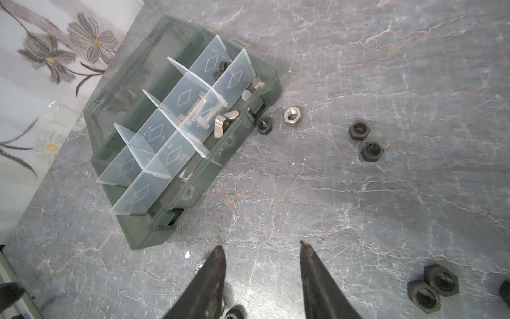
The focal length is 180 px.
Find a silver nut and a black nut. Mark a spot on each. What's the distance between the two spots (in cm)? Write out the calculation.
Silver nut: pixel (293, 117), depth ~ 26.8 cm
Black nut: pixel (441, 279), depth ~ 16.5 cm
Difference across the image ~ 19.7 cm
Depth difference = 26.8 - 16.5 = 10.3 cm
Straight-line distance = sqrt(difference across the image**2 + depth difference**2) = sqrt(19.7**2 + 10.3**2) = 22.2 cm
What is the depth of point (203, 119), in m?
0.28
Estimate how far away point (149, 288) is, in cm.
26.4
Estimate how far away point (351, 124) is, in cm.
23.9
